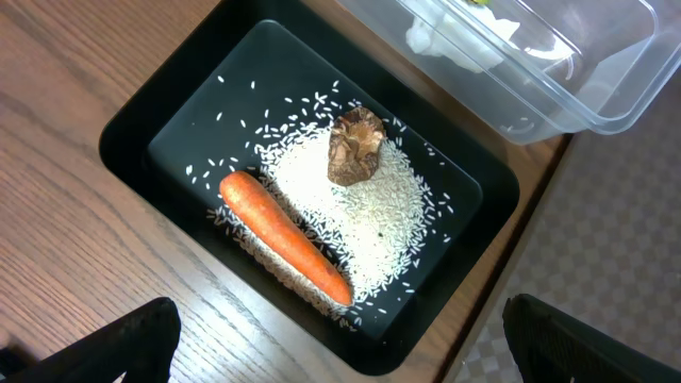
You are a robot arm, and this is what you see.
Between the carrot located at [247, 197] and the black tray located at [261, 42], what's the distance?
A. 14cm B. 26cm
A. 14cm

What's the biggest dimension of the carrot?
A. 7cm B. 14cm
B. 14cm

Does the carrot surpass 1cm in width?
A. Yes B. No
A. Yes

